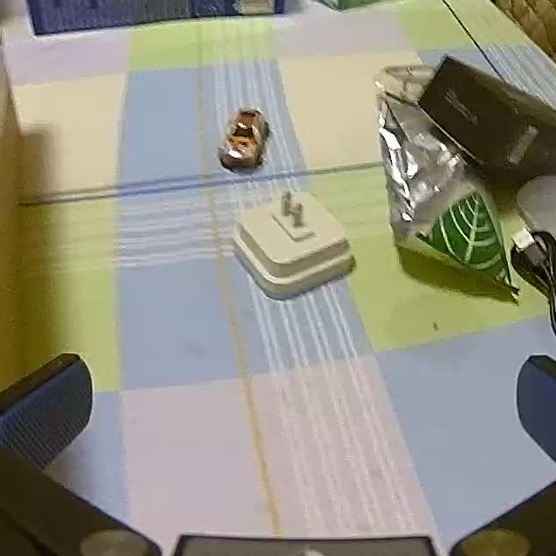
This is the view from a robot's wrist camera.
In an upside-down mirrored copy of this picture, flipped only top to bottom, which half holds the silver-green snack bag seen at x=441, y=209: right or left? right
Which side edge of the image, left or right, would the black box seen at x=506, y=126 reach if pushed sideways along the longest route out? left
